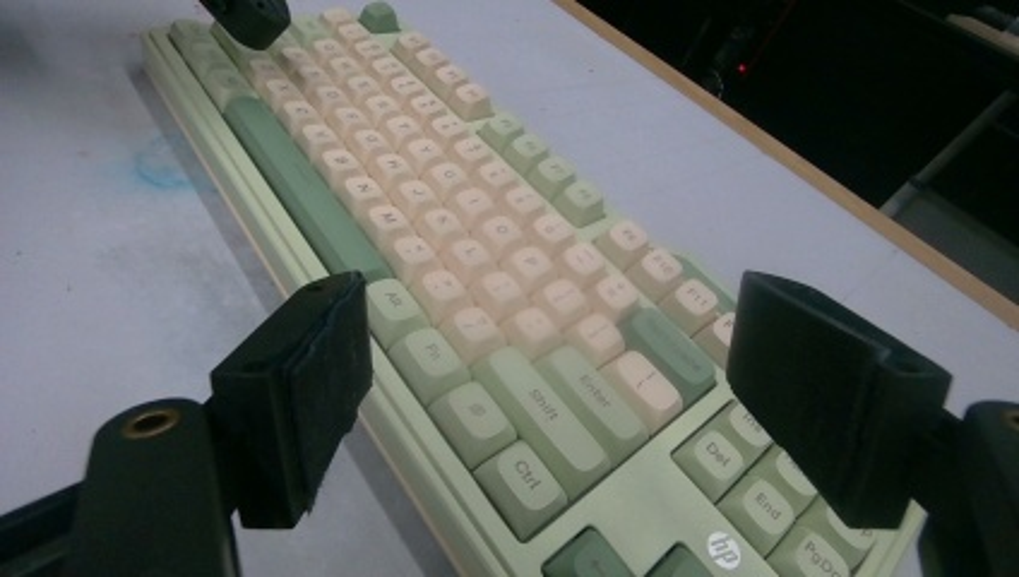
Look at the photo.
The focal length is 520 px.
Suppose a sheet of paper hides the photo's right half. Would most of the space bar be hidden?
1: no
2: yes

1: no

Once the photo is flipped top to bottom, which side of the frame holds the space bar, right or left?
1: left
2: right

1: left

